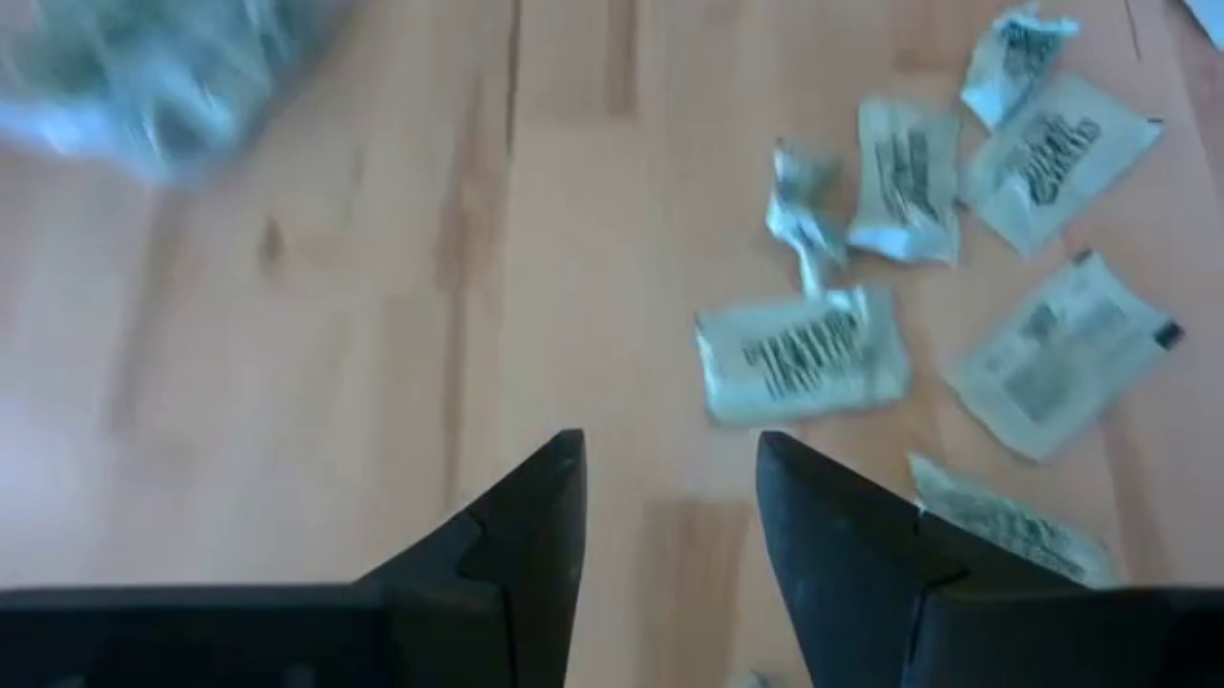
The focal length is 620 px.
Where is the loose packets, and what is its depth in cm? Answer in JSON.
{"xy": [798, 358], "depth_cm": 18.1}
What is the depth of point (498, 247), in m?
0.204
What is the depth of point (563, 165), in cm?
21.0
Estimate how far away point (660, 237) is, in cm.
19.9
